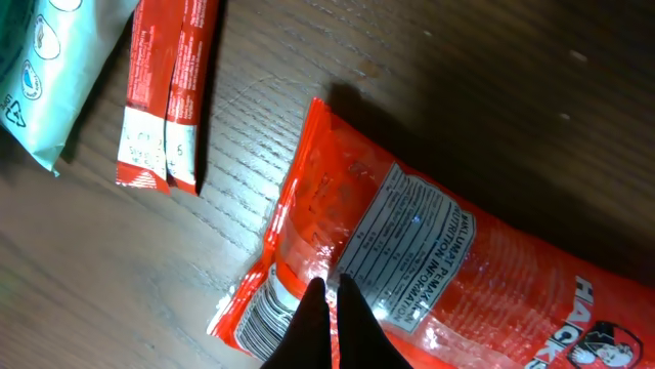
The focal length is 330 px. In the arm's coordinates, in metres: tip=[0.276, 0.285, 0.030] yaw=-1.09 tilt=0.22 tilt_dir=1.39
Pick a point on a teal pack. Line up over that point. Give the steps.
Teal pack: pixel (59, 34)
Going straight down, the gripper lands at: (342, 240)
Gap right in the picture ≈ -0.081 m
Gap up in the picture ≈ 0.075 m
Picture right, in the arm's axes = (cos(yaw), sin(yaw)) = (cos(-1.09), sin(-1.09)) = (0.462, -0.887)
Picture up, in the arm's axes = (-sin(yaw), cos(yaw)) = (0.887, 0.462)
Move = gap right · picture right + gap up · picture up = -0.081 · (0.462, -0.887) + 0.075 · (0.887, 0.462) = (0.029, 0.106) m
New position = tip + move = (0.276, 0.285) + (0.029, 0.106) = (0.305, 0.391) m
Length of the move = √(0.029² + 0.106²) = 0.110 m
Lined up already (within 0.02 m)? 0.110 ≥ 0.02, so no
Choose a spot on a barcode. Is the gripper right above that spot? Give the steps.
Barcode: pixel (264, 322)
Going straight down, the gripper lands at: (342, 240)
Gap right in the picture ≈ -0.024 m
Gap up in the picture ≈ -0.022 m
Picture right, in the arm's axes = (cos(yaw), sin(yaw)) = (cos(-1.09), sin(-1.09)) = (0.462, -0.887)
Picture up, in the arm's axes = (-sin(yaw), cos(yaw)) = (0.887, 0.462)
Move = gap right · picture right + gap up · picture up = -0.024 · (0.462, -0.887) + (-0.022) · (0.887, 0.462) = (-0.031, 0.011) m
New position = tip + move = (0.276, 0.285) + (-0.031, 0.011) = (0.245, 0.296) m
Length of the move = √((-0.031)² + 0.011²) = 0.033 m
Lined up (within 0.02 m)? 0.033 ≥ 0.02, so no
